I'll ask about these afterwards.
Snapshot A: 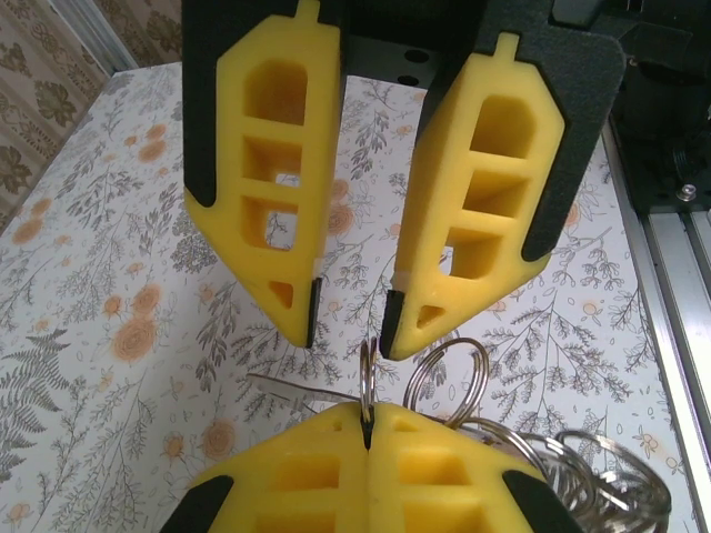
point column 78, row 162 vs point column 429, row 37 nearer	point column 429, row 37
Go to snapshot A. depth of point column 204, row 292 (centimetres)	41.7
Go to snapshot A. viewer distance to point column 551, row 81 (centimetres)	7.4
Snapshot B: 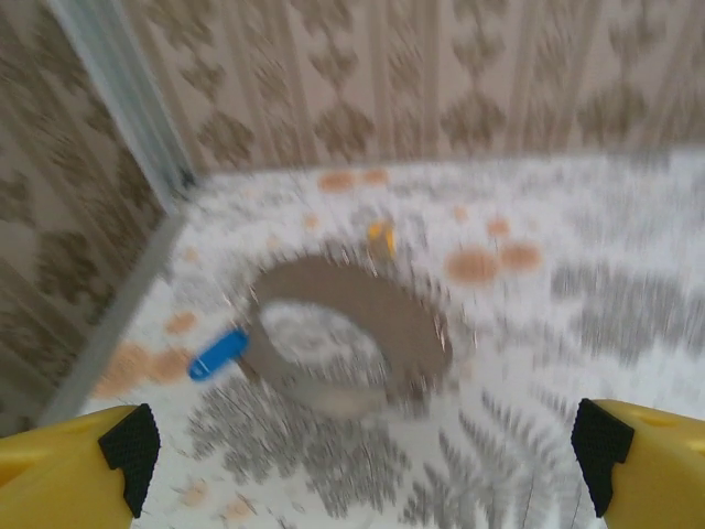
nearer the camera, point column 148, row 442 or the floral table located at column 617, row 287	point column 148, row 442
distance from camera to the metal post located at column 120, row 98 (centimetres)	44.4
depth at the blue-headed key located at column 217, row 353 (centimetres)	31.4
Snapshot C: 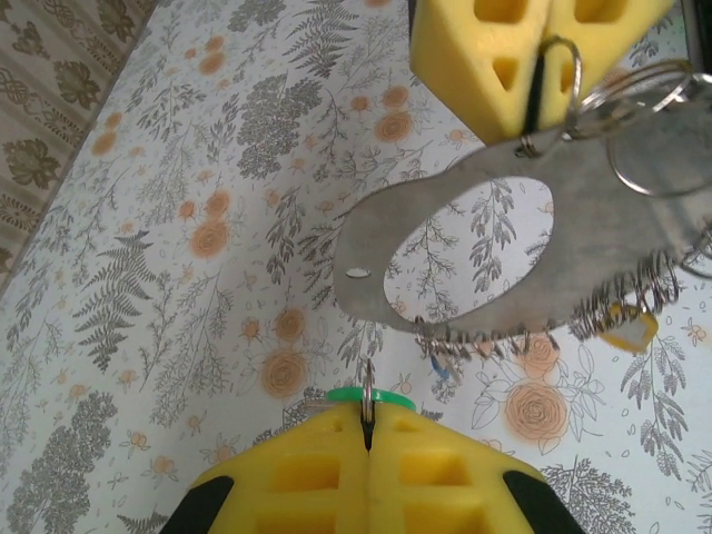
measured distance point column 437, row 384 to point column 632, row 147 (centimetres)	25.2
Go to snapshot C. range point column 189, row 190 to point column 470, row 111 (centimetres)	44.9
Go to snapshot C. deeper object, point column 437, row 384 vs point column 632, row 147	point column 437, row 384
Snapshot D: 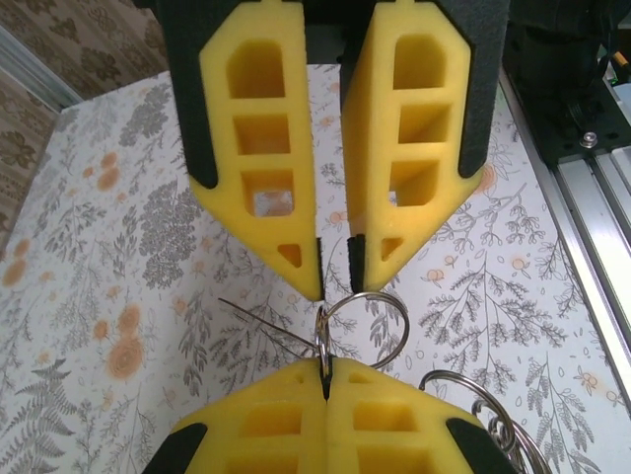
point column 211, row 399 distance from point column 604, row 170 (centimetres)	40.4
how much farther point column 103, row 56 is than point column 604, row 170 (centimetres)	35.8
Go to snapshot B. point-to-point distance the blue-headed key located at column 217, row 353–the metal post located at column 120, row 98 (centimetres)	30.8
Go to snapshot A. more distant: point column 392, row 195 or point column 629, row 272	point column 392, row 195
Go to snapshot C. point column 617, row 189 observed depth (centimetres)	10.1
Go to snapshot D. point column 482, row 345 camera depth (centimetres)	29.8
